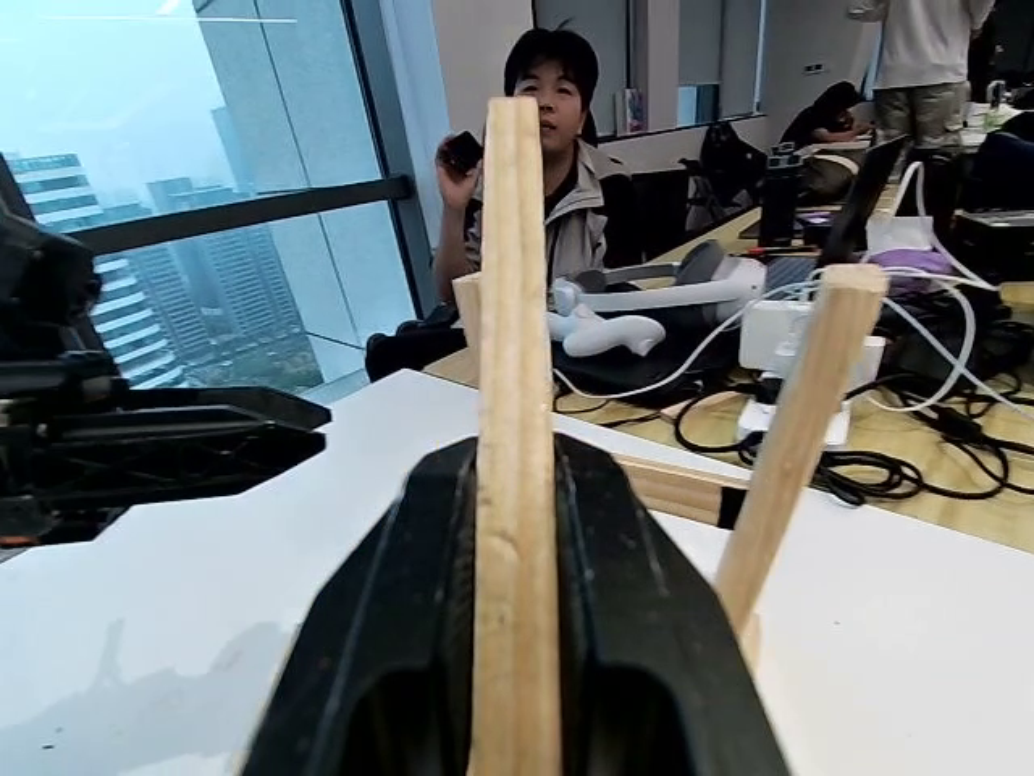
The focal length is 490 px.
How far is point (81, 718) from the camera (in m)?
0.312
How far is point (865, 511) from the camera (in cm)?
39.6
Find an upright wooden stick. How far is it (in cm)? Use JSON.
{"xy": [514, 291], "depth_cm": 9.1}
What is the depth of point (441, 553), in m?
0.062
